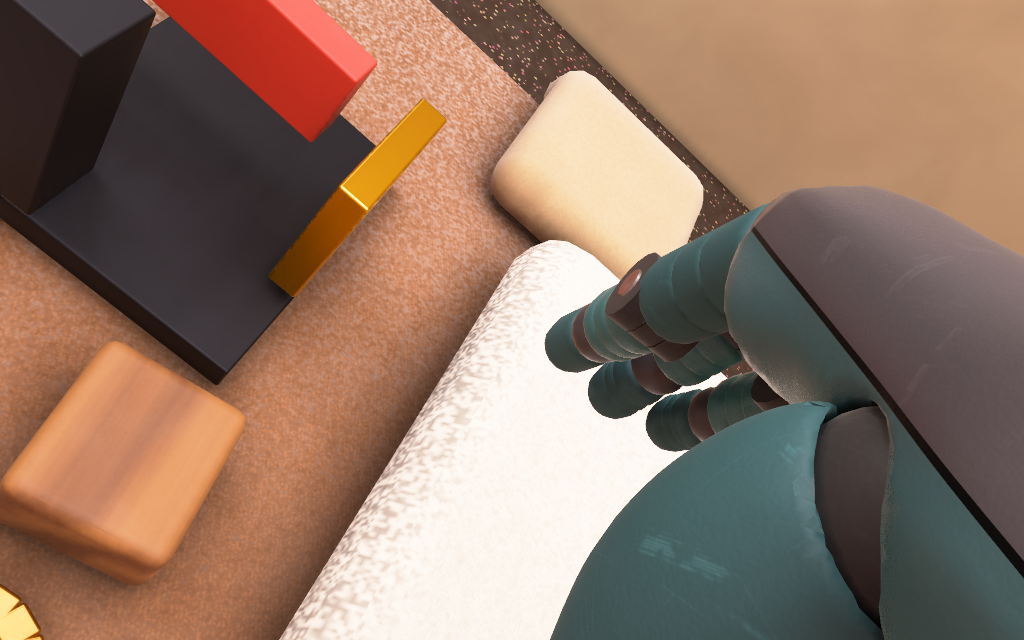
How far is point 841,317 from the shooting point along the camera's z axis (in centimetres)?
9.3

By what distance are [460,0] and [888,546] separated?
2.282m

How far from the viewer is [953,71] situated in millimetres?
2109

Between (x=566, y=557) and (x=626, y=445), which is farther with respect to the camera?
(x=626, y=445)

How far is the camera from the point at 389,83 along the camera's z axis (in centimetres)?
69.0

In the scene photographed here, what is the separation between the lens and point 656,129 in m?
2.465

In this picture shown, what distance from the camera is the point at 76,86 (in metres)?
0.378

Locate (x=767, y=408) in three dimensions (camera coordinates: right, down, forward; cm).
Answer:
(5.2, 1.8, 17.6)

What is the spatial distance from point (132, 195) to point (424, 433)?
0.215 meters

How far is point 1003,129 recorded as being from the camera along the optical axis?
2.153m

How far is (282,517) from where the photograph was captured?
481 mm

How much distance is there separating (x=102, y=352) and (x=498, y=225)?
0.345 meters

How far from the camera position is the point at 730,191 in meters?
2.550

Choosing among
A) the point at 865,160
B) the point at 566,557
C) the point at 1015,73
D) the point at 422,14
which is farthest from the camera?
the point at 865,160

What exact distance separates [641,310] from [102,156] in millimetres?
429

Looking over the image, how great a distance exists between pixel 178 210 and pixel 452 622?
0.282 m

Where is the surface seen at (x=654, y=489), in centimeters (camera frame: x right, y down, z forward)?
(1.5, 1.8, 9.1)

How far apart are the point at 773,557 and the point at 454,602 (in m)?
0.374

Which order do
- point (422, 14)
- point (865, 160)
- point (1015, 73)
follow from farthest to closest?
point (865, 160) → point (1015, 73) → point (422, 14)

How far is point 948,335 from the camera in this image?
7.8 centimetres

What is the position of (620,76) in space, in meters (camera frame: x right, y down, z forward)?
(0.308, -0.691, 2.443)

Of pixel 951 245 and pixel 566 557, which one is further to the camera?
pixel 566 557

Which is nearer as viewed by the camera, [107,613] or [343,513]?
[107,613]
